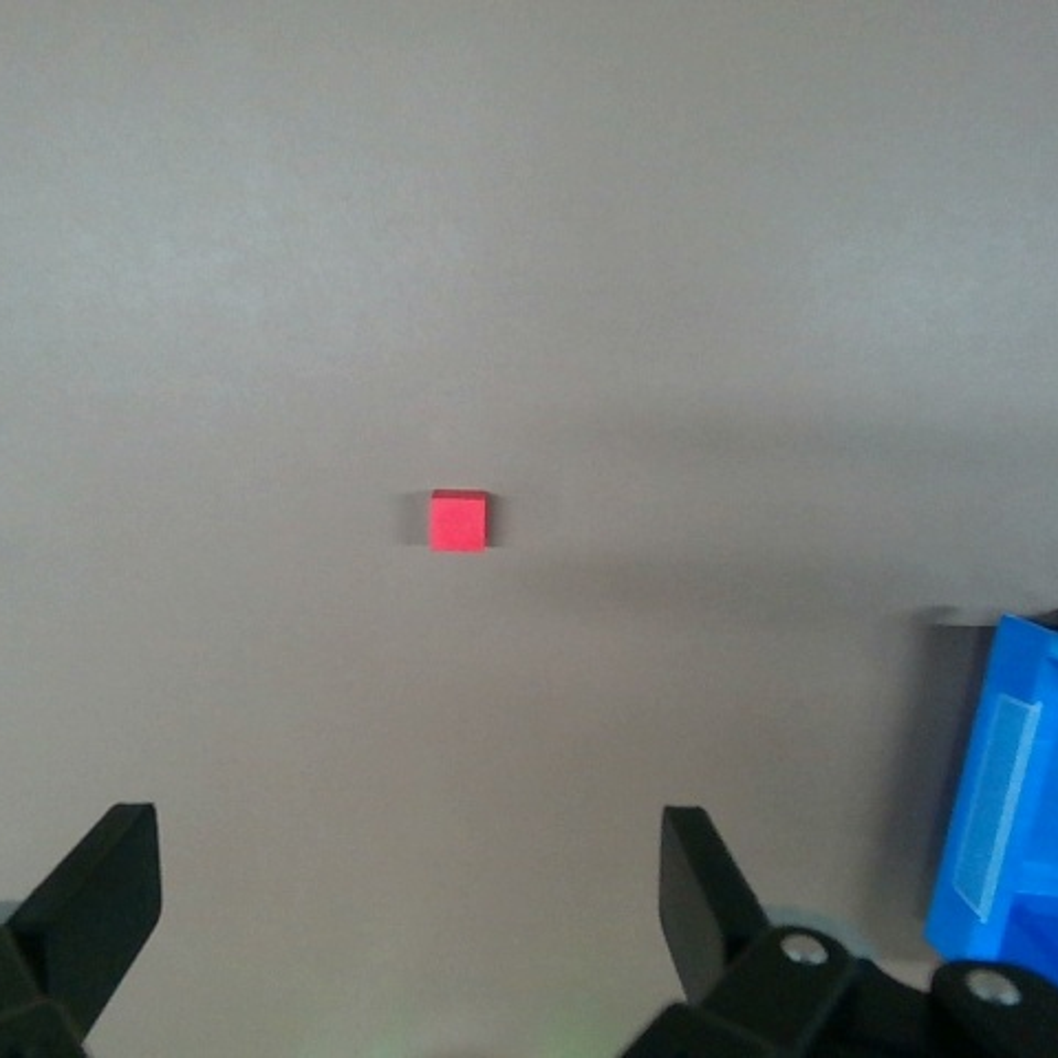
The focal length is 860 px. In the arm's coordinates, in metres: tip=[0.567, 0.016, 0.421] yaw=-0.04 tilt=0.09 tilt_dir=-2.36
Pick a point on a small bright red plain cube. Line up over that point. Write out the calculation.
Small bright red plain cube: at (455, 512)
Going straight down, the gripper lands at: (488, 535)
Offset right in the picture ≈ -0.020 m
Offset up in the picture ≈ 0.019 m
Picture right, in the arm's axes = (cos(yaw), sin(yaw)) = (cos(-0.04), sin(-0.04)) = (0.999, -0.040)
Picture up, in the arm's axes = (-sin(yaw), cos(yaw)) = (0.040, 0.999)
Move = offset right × picture right + offset up × picture up = -0.020 × (0.999, -0.040) + 0.019 × (0.040, 0.999) = (-0.019, 0.020) m
Goal = tip + move = (0.567, 0.016) + (-0.019, 0.020) = (0.548, 0.036) m
Distance to move = √((-0.019)² + 0.020²) = 0.028 m
Lined up before the move (within 0.02 m)? 0.028 ≥ 0.02, so no
